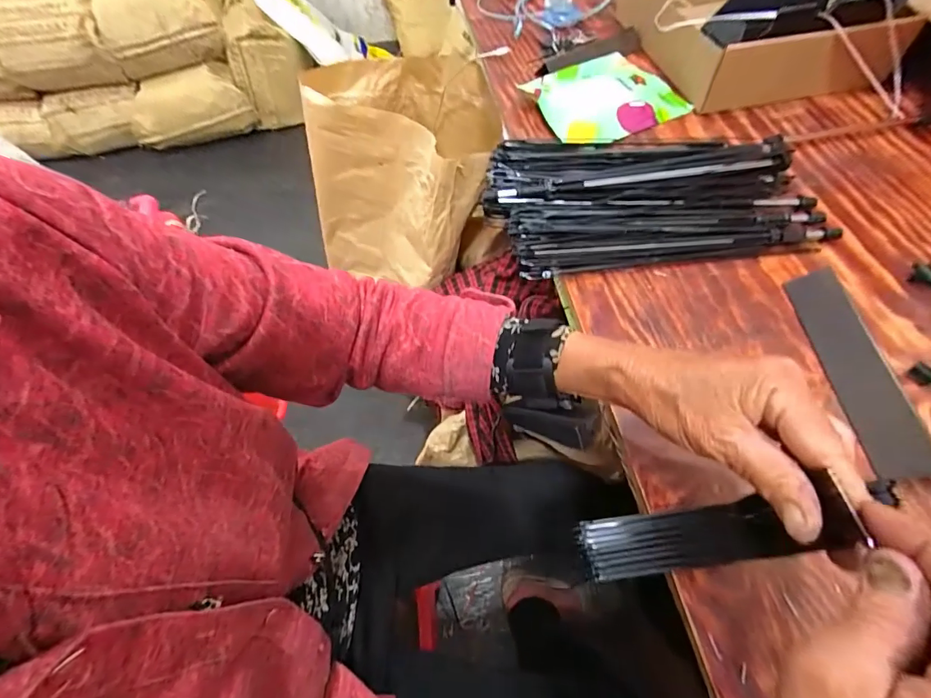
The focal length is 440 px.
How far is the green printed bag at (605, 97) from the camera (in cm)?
61.2
